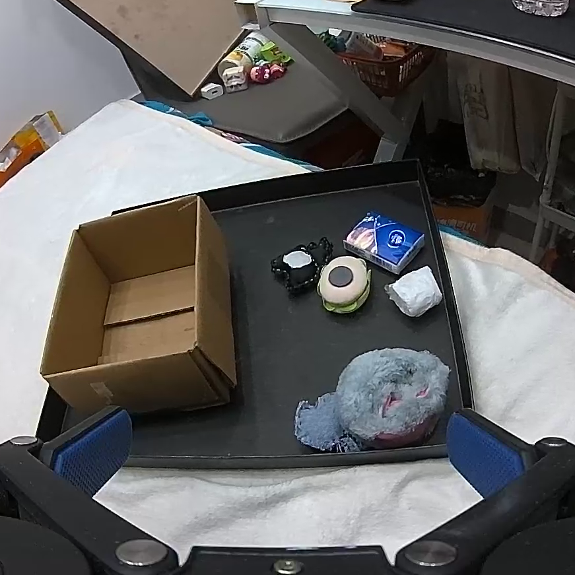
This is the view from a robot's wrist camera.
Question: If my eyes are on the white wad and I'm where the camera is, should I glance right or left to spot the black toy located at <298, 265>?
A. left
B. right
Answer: A

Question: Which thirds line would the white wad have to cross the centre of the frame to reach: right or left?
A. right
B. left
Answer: B

